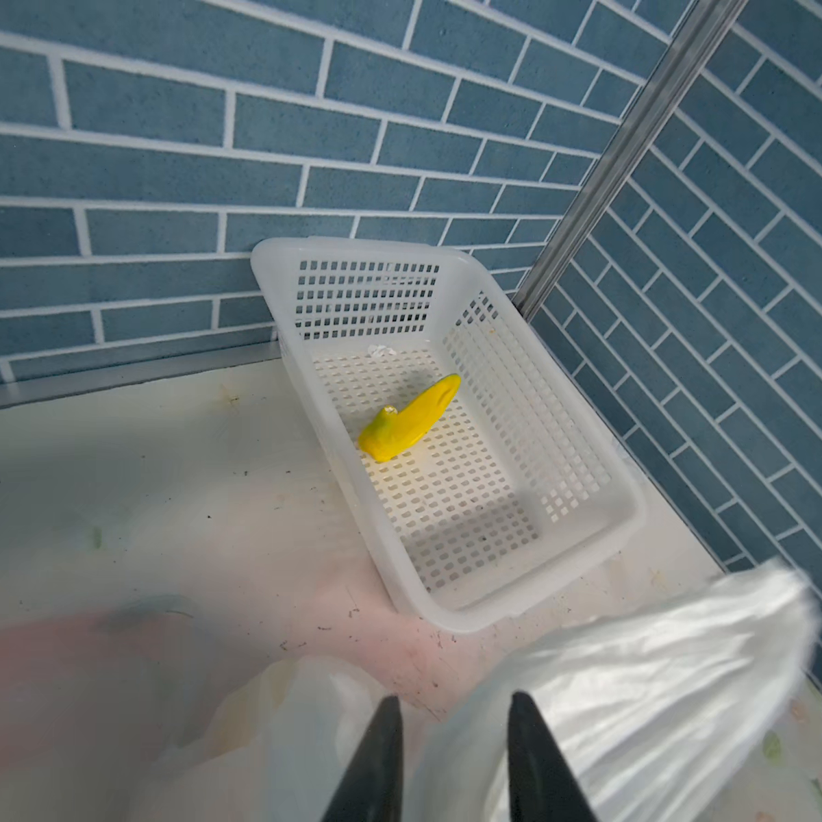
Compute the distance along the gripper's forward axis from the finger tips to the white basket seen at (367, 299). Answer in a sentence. In the pointing direction, the distance still to close between the jaws and the white basket seen at (367, 299) is 0.442 m.
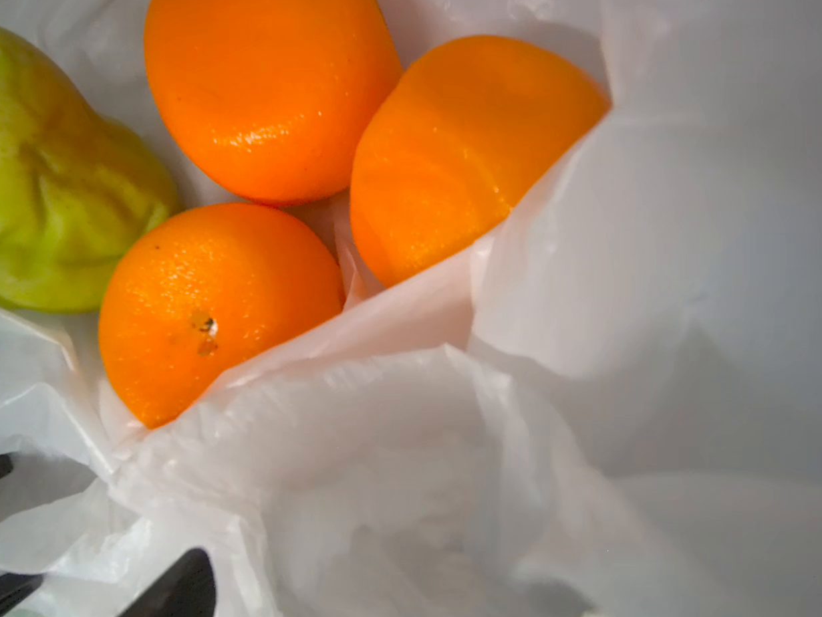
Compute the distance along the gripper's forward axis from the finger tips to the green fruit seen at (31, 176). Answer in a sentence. In the pointing direction, the distance still to close between the jaws and the green fruit seen at (31, 176) is 0.065 m.
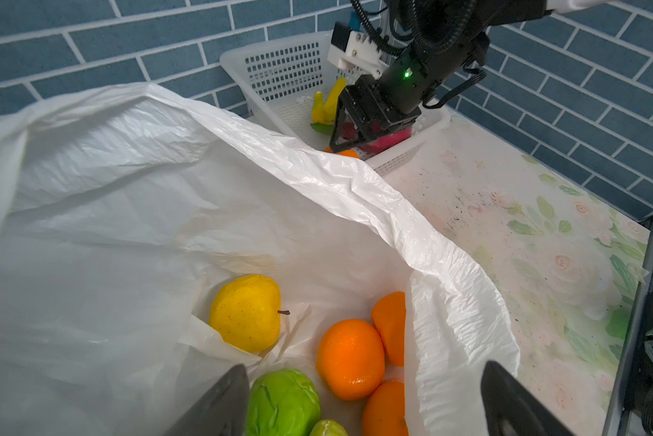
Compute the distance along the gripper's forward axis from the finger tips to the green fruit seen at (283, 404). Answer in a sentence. In the pointing direction, the distance still to close between the jaws and the green fruit seen at (283, 404) is 0.086 m.
